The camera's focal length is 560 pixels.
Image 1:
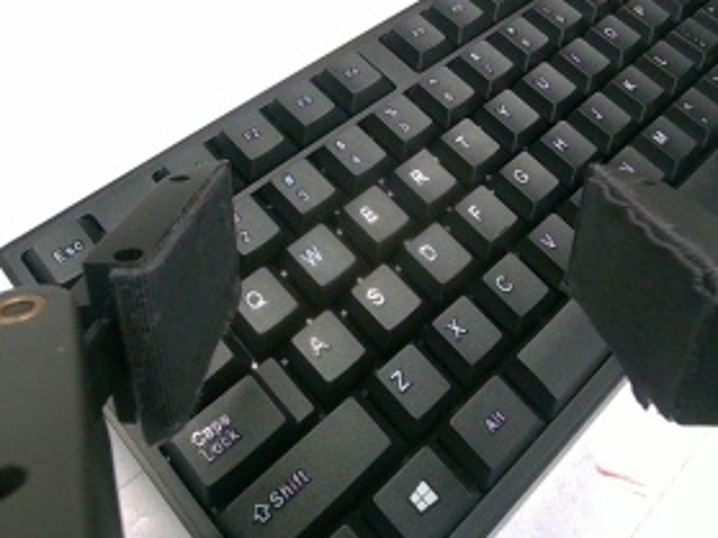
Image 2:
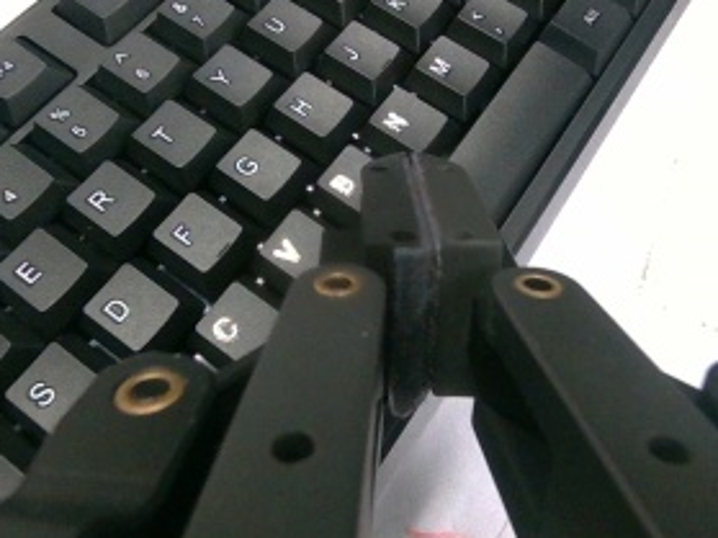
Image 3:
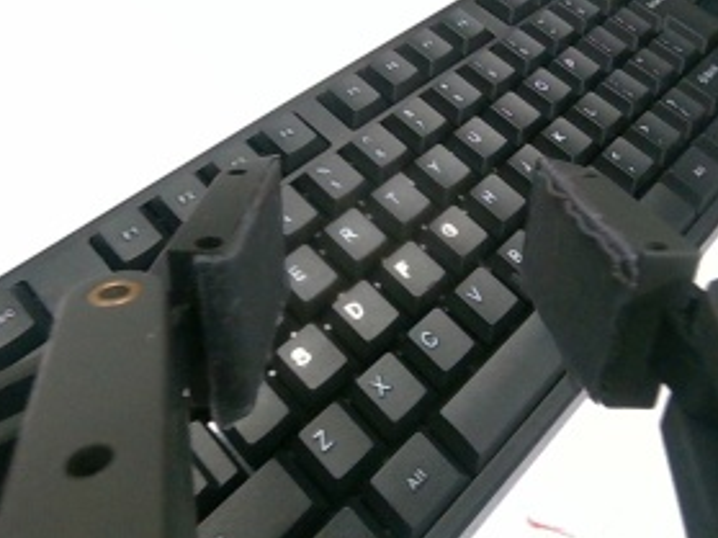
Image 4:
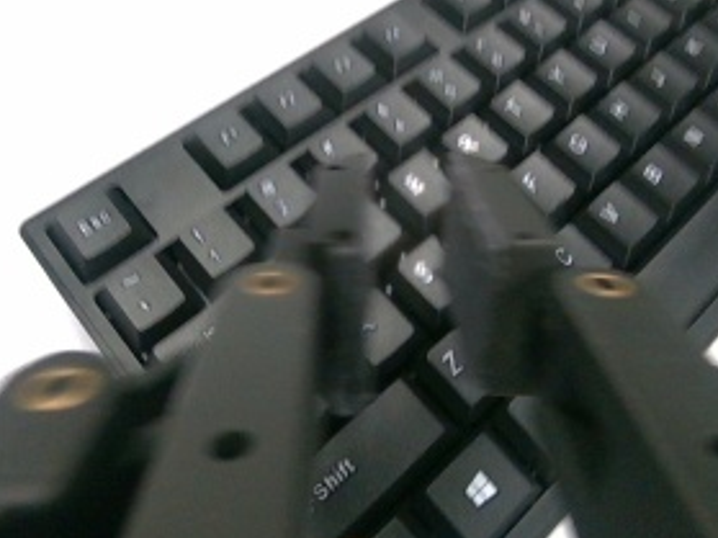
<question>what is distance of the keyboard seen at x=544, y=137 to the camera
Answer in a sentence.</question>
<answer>The distance between the camera and the keyboard seen at x=544, y=137 comes out to 5.9 in.</answer>
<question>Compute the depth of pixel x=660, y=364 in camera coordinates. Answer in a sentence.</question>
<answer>From the look of it, pixel x=660, y=364 is 2.4 in from the camera.</answer>
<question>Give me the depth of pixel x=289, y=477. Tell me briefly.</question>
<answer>The picture puts pixel x=289, y=477 at a depth of 2.0 in.</answer>
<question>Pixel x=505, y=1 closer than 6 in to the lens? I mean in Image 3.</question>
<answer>No</answer>
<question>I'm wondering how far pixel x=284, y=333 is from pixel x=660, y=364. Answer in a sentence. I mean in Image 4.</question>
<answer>The direct distance between pixel x=660, y=364 and pixel x=284, y=333 works out to 1.7 in.</answer>
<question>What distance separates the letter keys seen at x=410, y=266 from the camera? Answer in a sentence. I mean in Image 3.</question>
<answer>Measured from the camera, the letter keys seen at x=410, y=266 are 6.1 in away.</answer>
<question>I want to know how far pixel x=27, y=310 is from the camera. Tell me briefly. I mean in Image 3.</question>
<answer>In camera coordinates, pixel x=27, y=310 has a depth of 5.6 in.</answer>
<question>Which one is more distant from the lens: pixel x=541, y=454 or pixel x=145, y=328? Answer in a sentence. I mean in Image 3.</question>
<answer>Given pixel x=541, y=454 and pixel x=145, y=328, the farther one from the lens is pixel x=541, y=454.</answer>
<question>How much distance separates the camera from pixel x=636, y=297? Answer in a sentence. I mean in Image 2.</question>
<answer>The estimated depth of pixel x=636, y=297 from the camera is 5.1 in.</answer>
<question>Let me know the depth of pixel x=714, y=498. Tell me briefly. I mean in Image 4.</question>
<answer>Pixel x=714, y=498 sits 1.8 in from the camera.</answer>
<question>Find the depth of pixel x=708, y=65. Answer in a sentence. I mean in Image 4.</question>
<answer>From where the picture was taken, pixel x=708, y=65 is about 6.2 in away.</answer>
